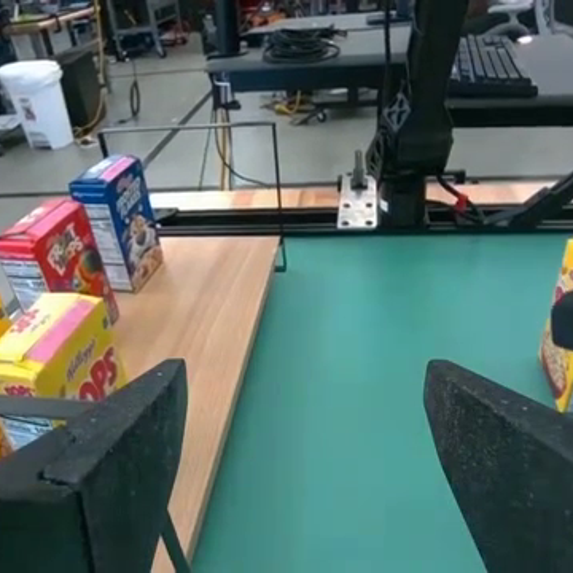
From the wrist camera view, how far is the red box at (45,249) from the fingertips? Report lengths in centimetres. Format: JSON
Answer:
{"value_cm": 34.4}
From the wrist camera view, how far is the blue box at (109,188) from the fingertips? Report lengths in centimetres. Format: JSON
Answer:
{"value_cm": 41.4}
